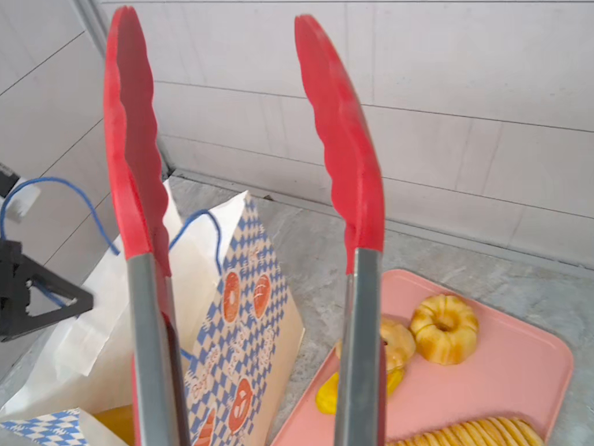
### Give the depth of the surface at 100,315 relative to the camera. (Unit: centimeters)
38.4 cm

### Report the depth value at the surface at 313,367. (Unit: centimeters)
56.1 cm

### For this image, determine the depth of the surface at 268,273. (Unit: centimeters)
45.7 cm

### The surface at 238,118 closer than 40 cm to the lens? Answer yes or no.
no

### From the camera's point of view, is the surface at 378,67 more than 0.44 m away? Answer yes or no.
yes

